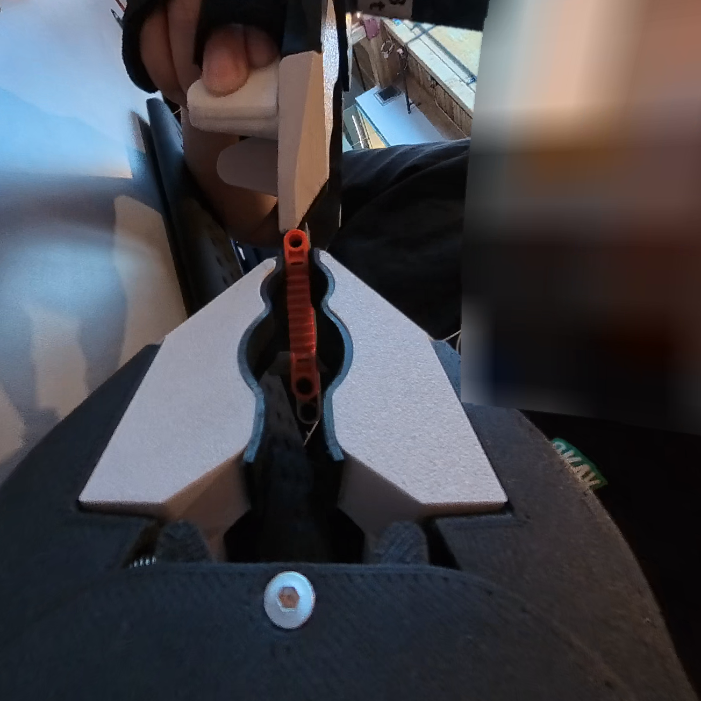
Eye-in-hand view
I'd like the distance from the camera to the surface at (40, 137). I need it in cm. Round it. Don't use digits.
Twenty centimetres.
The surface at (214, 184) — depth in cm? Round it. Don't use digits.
Thirty-six centimetres.
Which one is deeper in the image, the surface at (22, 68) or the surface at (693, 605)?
The surface at (693, 605).
